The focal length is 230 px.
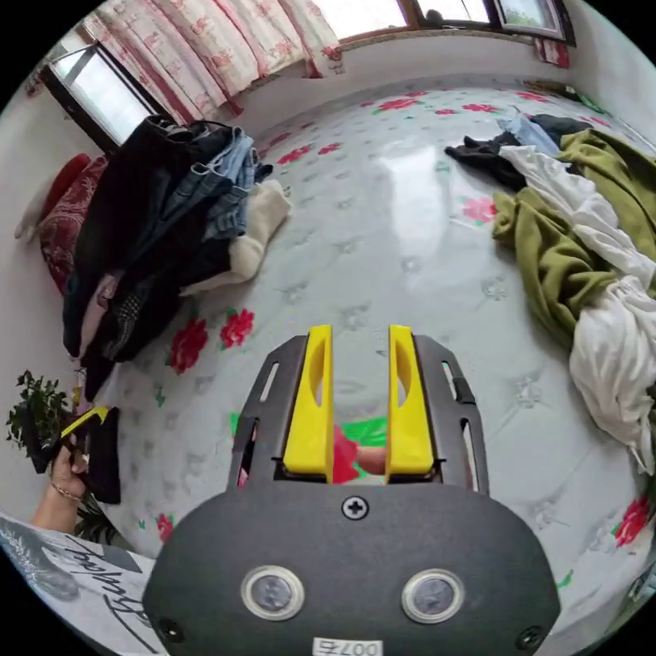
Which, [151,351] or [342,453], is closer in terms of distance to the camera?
[342,453]

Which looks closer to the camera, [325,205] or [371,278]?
[371,278]

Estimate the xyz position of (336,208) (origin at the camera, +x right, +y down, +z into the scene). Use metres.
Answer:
(0.019, -0.321, 0.562)

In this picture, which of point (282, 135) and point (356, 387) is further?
point (282, 135)

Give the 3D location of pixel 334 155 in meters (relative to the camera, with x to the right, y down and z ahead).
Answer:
(0.015, -0.680, 0.750)

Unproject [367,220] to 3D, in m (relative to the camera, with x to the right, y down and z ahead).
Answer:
(0.090, -0.249, 0.488)

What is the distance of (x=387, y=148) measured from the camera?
2.090 feet

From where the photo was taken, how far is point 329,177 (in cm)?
67.0

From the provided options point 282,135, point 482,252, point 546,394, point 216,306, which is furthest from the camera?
point 282,135

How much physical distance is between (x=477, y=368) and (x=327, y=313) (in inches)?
10.36

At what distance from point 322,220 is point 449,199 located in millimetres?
318

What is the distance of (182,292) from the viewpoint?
1.960 ft

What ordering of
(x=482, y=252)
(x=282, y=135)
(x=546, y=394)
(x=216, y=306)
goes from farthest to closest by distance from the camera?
(x=282, y=135) → (x=216, y=306) → (x=482, y=252) → (x=546, y=394)

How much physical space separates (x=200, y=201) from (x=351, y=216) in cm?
35.5

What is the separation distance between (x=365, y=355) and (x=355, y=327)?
5.4 cm

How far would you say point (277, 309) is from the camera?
1.540 feet

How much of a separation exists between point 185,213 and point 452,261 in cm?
56.4

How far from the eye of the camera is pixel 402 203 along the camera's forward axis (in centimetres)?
47.0

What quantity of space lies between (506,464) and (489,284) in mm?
273

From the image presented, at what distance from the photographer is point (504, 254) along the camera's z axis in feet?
1.043

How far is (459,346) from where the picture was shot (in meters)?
0.292

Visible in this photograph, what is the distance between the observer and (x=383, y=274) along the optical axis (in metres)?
0.401

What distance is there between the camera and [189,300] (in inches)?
26.16
